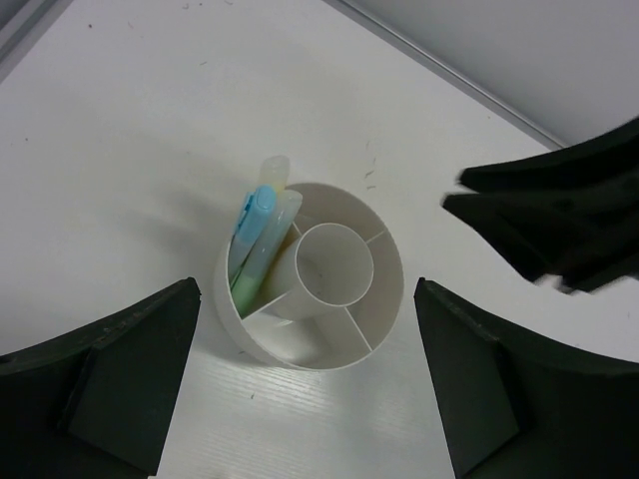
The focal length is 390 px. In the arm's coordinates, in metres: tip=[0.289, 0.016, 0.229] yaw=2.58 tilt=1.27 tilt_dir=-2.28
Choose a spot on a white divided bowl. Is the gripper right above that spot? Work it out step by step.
White divided bowl: pixel (335, 339)
Going straight down, the gripper lands at: (209, 347)
Gap right in the picture ≈ 0.100 m
Gap up in the picture ≈ 0.005 m
Picture right, in the arm's axes = (cos(yaw), sin(yaw)) = (cos(2.58), sin(2.58)) = (-0.846, 0.533)
Picture up, in the arm's axes = (-sin(yaw), cos(yaw)) = (-0.533, -0.846)
Move = gap right × picture right + gap up × picture up = 0.100 × (-0.846, 0.533) + 0.005 × (-0.533, -0.846) = (-0.087, 0.049) m
Target = tip + move = (0.289, 0.016) + (-0.087, 0.049) = (0.202, 0.065) m
Distance to move = √((-0.087)² + 0.049²) = 0.100 m
Lined up (within 0.02 m)? 0.100 ≥ 0.02, so no
